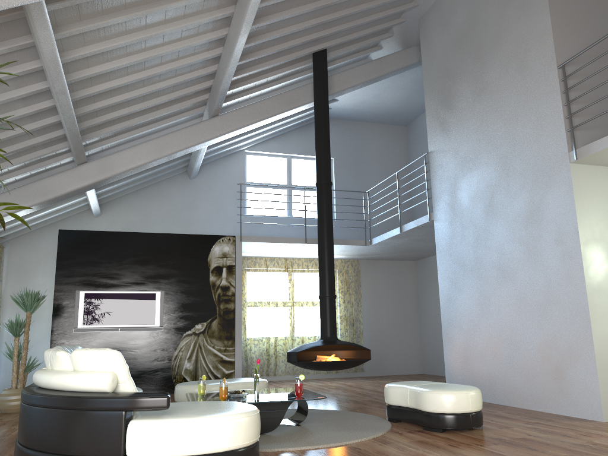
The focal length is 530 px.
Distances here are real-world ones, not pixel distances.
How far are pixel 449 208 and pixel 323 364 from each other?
2781 millimetres

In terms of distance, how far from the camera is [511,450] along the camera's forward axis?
3736 mm

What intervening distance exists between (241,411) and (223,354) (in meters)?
5.61

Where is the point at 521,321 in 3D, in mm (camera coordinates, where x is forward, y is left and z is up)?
(5924, -2448, -1052)

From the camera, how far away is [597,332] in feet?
16.5

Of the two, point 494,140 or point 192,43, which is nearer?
point 192,43

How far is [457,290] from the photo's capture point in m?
7.13

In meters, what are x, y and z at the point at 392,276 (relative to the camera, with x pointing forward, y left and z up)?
(11.82, -1.98, -1.10)

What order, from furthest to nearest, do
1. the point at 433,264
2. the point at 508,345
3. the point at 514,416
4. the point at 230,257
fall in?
the point at 433,264
the point at 230,257
the point at 508,345
the point at 514,416

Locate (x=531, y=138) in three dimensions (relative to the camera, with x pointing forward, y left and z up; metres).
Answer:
(5.89, -2.55, 1.00)

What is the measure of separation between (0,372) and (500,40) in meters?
9.49

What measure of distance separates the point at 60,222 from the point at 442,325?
283 inches

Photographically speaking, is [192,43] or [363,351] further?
[363,351]

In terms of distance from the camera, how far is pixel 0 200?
6.74m

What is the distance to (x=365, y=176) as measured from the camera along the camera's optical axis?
39.8ft

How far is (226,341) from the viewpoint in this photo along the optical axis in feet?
28.9

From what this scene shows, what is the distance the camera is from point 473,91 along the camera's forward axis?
6970 mm

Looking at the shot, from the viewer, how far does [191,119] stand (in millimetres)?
8297

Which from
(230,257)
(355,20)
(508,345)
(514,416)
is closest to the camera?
(514,416)

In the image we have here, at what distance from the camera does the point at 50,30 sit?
416cm

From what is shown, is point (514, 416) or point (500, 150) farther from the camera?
point (500, 150)

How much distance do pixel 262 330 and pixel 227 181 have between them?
5.79 metres

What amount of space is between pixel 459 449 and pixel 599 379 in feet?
6.44
